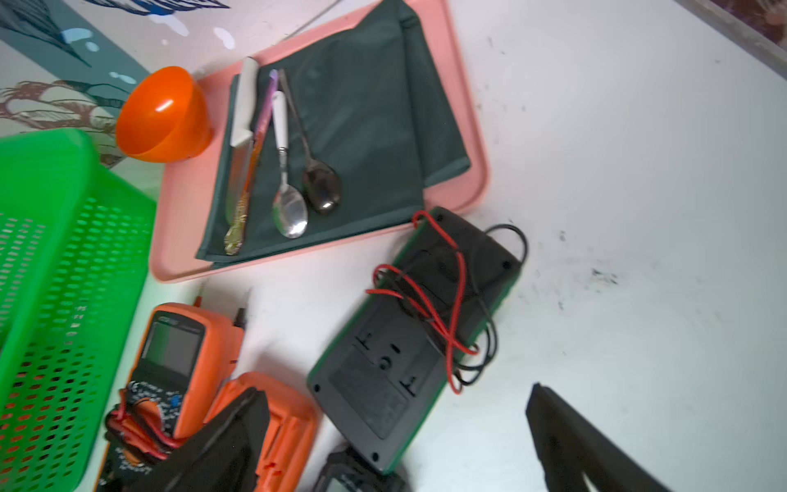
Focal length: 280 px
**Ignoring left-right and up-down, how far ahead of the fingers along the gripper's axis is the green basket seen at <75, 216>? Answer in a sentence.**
Depth-wise, along the approach, the green basket seen at <75, 216> lies in front of the fingers by 0.160 m.

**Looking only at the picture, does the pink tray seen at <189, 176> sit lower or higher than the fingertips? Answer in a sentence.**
In the picture, the pink tray seen at <189, 176> appears higher than the fingertips.

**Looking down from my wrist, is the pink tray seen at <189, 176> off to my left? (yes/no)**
yes

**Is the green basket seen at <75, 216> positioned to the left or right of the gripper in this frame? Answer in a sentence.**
To center on the green basket seen at <75, 216>, the arm must translate left.

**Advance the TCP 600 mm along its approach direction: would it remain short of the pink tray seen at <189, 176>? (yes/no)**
no

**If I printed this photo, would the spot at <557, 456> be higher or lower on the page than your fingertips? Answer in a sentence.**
In the photo, the spot at <557, 456> appears lower than the fingertips.

